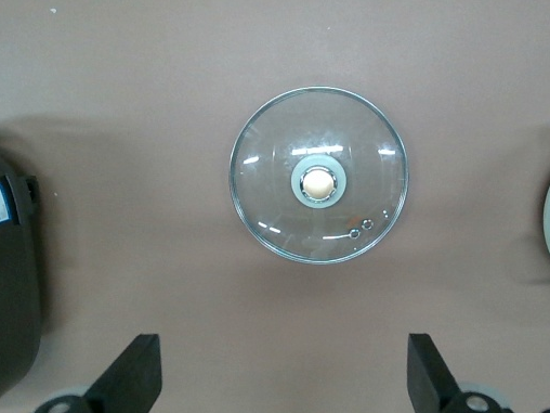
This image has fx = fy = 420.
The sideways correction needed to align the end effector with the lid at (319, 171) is 2 cm to the right.
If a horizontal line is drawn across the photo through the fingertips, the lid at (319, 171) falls above it.
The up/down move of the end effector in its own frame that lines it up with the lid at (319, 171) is 5 cm up.
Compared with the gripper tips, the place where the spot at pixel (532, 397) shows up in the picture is lower.
